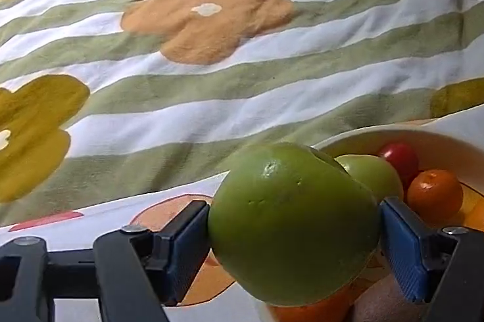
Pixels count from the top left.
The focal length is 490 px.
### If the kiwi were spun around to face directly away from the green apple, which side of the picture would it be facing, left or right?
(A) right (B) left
A

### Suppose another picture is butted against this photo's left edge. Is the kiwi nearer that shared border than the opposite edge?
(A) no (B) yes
A

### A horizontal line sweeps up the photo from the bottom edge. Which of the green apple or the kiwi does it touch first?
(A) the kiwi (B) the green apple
A

